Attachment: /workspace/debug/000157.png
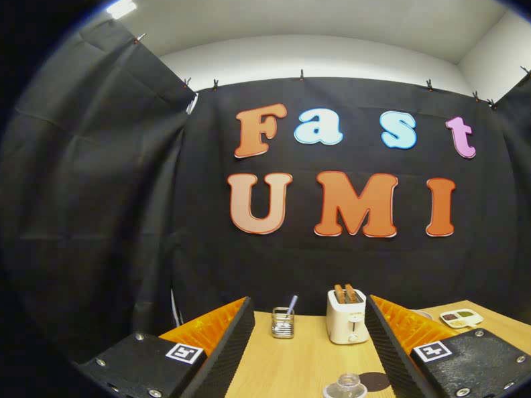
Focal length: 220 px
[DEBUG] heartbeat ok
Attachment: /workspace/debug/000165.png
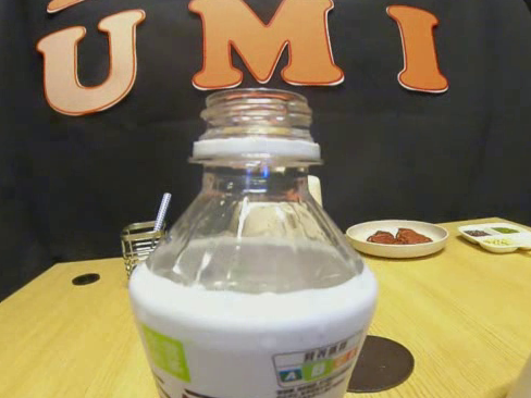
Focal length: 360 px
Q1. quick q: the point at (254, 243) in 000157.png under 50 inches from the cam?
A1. yes

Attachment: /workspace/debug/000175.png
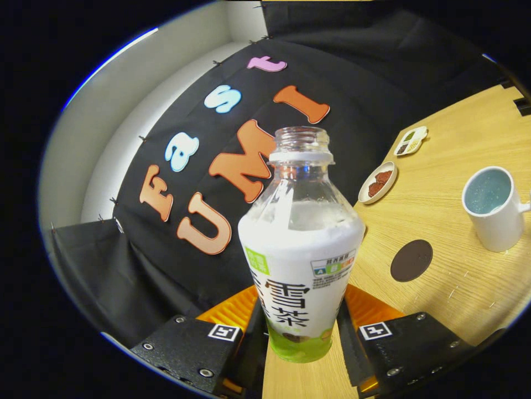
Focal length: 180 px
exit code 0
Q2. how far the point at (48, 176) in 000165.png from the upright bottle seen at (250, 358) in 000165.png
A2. 35.6 inches

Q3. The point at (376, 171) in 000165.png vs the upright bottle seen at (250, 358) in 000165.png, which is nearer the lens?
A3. the upright bottle seen at (250, 358) in 000165.png

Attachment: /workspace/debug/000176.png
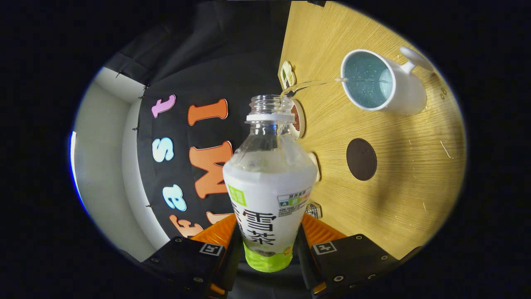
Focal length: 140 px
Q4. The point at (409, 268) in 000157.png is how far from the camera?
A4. 30.4 inches

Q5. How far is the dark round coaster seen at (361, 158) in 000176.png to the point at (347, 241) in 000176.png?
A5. 9.8 inches

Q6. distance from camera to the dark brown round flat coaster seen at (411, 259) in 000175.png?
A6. 9.4 inches

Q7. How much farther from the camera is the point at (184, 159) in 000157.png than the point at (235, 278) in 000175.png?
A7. 11.1 inches

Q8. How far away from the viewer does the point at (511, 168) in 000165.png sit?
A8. 36.5 inches

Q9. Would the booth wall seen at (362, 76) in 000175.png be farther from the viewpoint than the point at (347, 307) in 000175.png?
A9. yes

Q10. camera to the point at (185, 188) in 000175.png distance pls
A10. 36.5 inches

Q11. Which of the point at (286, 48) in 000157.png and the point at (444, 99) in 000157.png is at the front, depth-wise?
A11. the point at (444, 99) in 000157.png

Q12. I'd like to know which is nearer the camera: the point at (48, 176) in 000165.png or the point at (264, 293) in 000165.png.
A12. the point at (264, 293) in 000165.png

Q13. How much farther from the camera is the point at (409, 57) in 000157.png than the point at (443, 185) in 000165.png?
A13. 8.6 inches

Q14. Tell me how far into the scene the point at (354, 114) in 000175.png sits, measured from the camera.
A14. 31.2 inches

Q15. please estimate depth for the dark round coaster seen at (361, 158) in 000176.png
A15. 9.9 inches

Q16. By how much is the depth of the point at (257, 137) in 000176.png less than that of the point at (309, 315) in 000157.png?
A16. 29.5 inches

